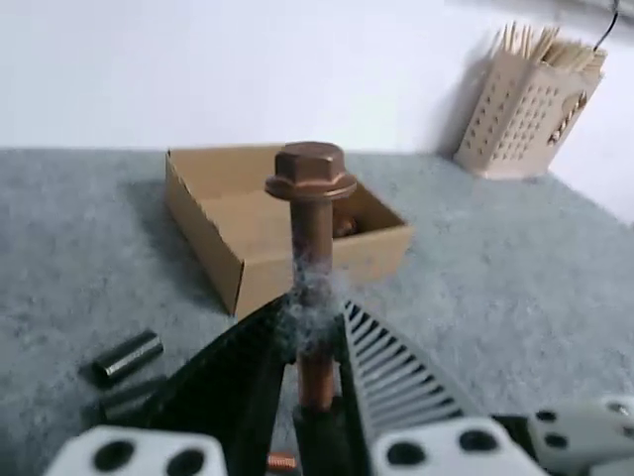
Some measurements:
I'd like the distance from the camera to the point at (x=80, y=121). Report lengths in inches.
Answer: Roughly 16.7 in from the viewpoint.
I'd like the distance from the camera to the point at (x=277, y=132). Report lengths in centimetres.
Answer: That's 53.3 cm.
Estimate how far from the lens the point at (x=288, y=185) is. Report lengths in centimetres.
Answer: I'd say 11.1 cm.
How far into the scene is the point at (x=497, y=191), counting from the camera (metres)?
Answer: The point at (x=497, y=191) sits about 0.609 m away.
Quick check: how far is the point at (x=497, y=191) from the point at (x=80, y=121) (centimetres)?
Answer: 50.7 cm or so.
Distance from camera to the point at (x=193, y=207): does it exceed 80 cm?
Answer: nope
